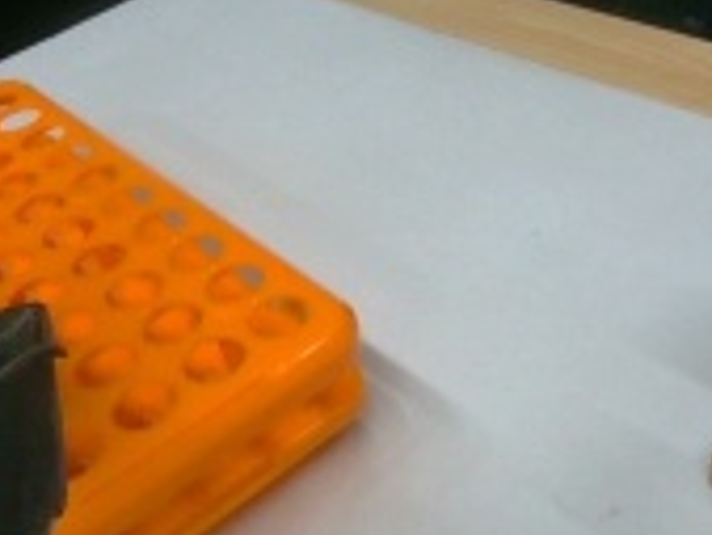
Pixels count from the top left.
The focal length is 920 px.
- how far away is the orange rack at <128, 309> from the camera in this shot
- Around 277 millimetres.
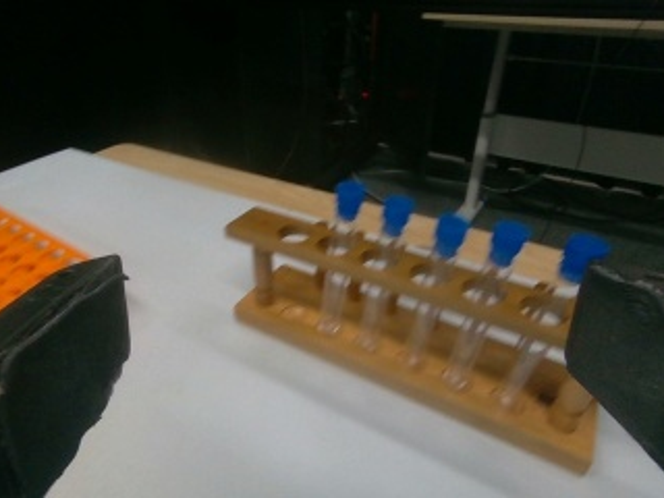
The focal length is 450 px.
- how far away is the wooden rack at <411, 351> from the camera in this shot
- Around 295 millimetres.
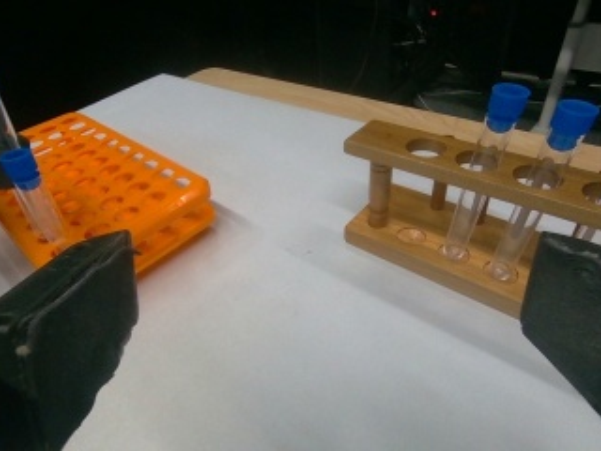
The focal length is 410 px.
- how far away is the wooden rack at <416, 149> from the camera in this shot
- Around 251 millimetres.
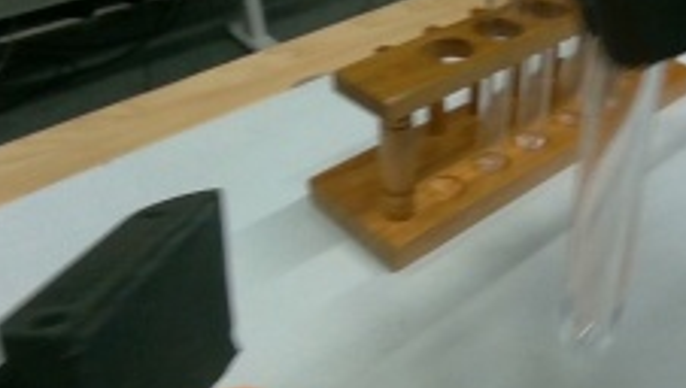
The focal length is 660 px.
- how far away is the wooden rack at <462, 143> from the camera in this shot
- Around 337 millimetres.
